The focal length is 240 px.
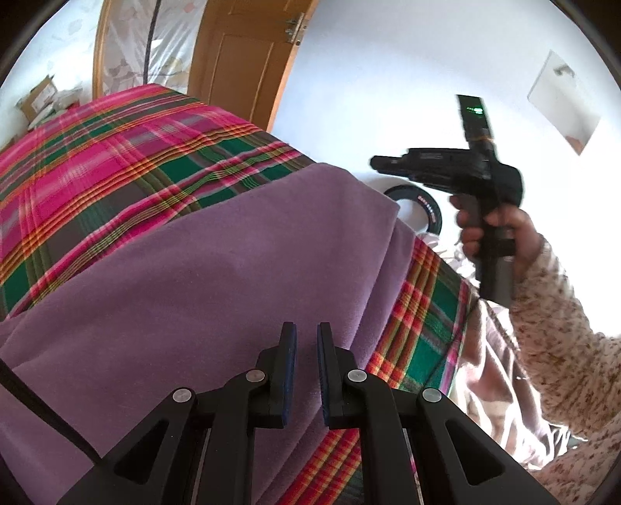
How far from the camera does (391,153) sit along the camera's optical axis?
1151 mm

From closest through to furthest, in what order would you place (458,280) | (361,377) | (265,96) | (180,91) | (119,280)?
(361,377), (119,280), (458,280), (265,96), (180,91)

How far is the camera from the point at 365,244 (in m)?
0.19

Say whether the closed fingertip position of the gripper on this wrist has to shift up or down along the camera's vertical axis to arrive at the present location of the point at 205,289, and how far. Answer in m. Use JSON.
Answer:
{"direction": "up", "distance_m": 0.022}

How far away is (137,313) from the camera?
106mm

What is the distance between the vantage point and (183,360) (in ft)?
0.35

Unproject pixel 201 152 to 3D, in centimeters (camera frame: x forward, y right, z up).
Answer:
(22.6, -12.1, 12.8)

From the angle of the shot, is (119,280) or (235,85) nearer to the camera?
(119,280)

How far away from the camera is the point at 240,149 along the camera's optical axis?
0.25 meters

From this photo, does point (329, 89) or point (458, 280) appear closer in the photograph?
point (458, 280)

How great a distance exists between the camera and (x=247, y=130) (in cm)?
28.4

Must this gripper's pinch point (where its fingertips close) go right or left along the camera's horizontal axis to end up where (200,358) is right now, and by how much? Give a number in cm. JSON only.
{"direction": "left", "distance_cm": 5.7}

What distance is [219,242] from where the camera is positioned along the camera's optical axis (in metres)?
0.15

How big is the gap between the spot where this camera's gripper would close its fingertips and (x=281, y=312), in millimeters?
20

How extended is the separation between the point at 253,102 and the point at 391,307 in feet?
4.41

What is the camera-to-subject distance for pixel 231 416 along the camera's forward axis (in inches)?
2.19

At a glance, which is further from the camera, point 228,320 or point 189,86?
point 189,86

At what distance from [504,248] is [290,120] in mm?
1503

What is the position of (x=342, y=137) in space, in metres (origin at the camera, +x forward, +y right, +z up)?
(1.234, 0.189, 0.747)

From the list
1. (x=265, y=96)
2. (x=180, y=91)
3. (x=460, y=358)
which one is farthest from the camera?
(x=180, y=91)

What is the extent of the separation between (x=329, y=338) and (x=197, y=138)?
0.898ft

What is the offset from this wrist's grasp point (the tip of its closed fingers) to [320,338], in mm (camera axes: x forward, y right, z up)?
(-24, 5, 2)

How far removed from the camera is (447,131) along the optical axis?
905 mm

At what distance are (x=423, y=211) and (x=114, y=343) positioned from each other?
1.37 m

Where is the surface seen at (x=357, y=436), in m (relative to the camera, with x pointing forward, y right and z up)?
(0.116, 0.029, -0.101)

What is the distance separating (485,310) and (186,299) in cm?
68.8

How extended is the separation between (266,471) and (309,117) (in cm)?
153.8
